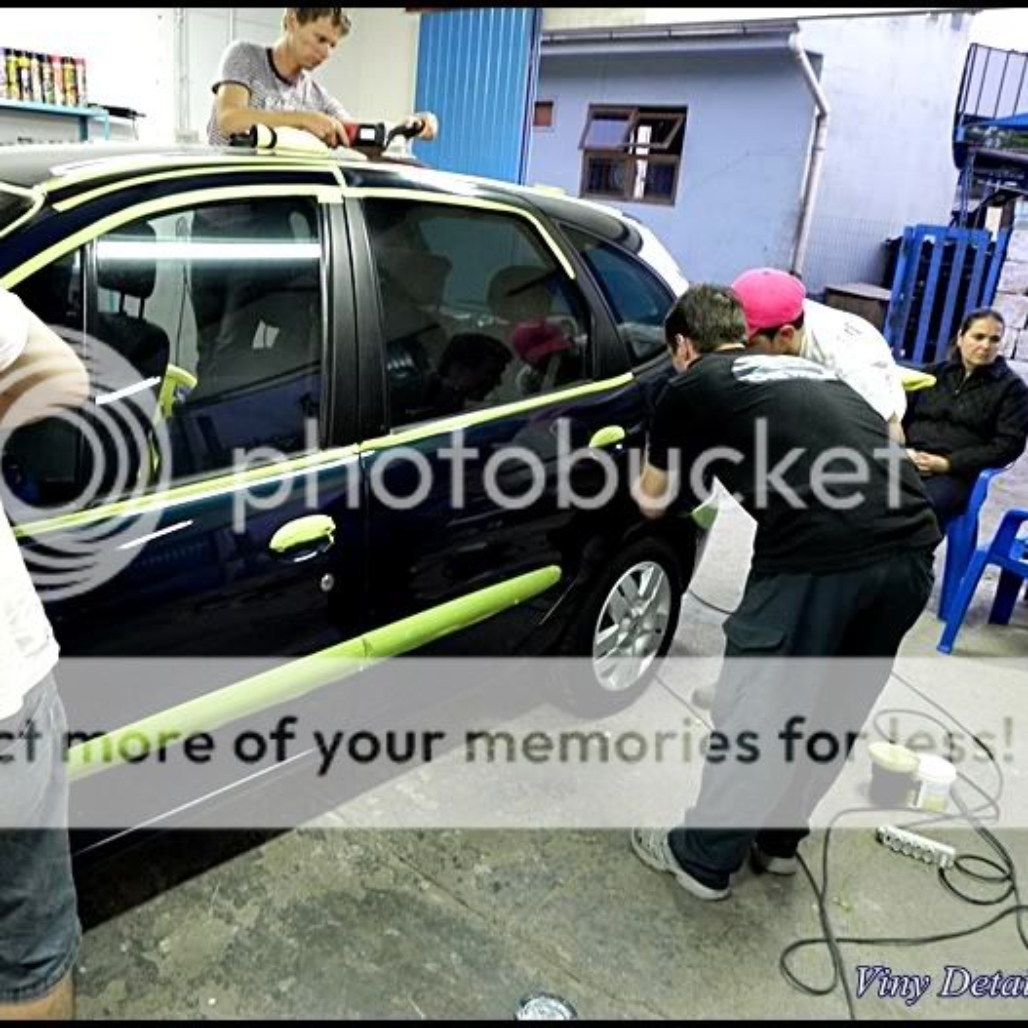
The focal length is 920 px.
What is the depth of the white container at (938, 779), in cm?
263.5
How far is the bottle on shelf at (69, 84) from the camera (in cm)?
515.2
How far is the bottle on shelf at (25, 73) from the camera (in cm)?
501.2
